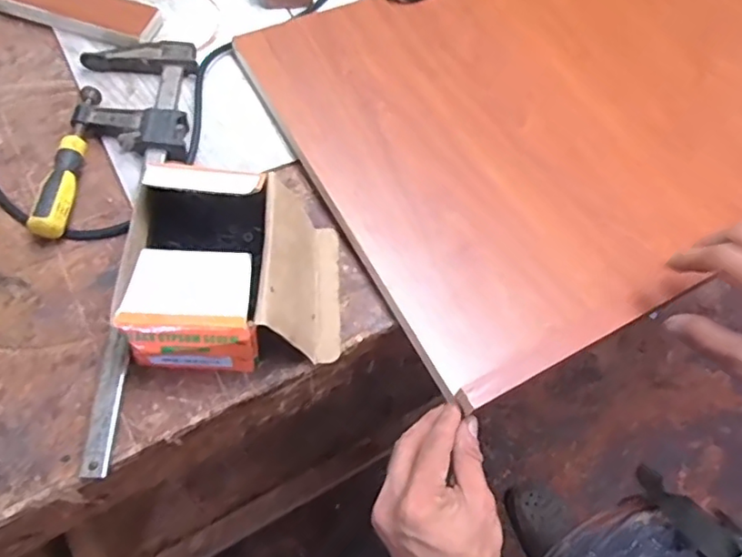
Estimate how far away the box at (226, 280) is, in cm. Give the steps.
Edge pixels: (117, 278), (339, 278)
True size ≈ 16.1 cm
Size in pixels = 339 - 117 = 222 px
Focal length ≈ 600 px
Depth = focal length · true size / size in pixels = 600 · 16.1 / 222 = 43.5 cm
